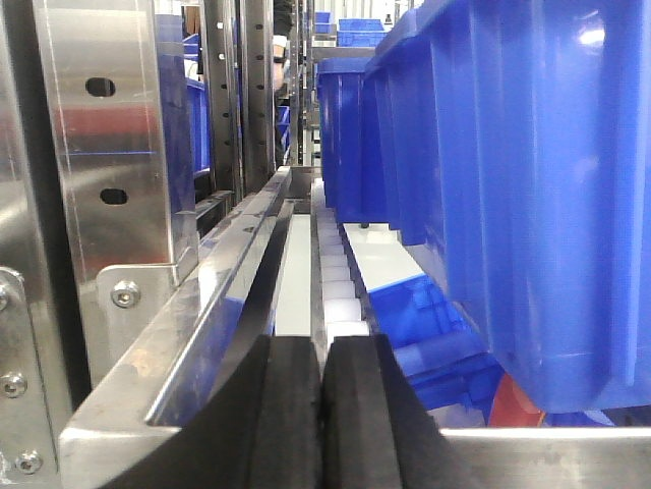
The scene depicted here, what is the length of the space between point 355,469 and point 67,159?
0.215 meters

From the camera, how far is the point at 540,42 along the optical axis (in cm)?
17.3

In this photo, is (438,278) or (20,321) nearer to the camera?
(20,321)

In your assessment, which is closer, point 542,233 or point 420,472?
point 420,472

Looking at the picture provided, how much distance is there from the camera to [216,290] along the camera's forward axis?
0.784ft

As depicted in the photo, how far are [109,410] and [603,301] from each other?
0.597 ft

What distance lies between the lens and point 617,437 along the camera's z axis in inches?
6.76

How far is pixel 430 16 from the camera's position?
243mm

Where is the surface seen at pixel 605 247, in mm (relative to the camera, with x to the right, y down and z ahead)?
(106, 9, 184)

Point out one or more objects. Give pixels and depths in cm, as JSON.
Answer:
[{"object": "blue bin", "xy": [529, 184], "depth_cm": 18.6}]

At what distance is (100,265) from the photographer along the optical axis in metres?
0.256

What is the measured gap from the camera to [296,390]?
0.278 feet

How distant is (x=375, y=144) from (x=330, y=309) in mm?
286

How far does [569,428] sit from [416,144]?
0.692ft

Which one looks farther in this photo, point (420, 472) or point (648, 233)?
point (648, 233)

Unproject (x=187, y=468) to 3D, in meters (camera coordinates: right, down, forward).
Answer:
(-0.017, 0.033, 0.068)

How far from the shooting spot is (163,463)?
68 millimetres

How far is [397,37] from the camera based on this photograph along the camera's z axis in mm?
304
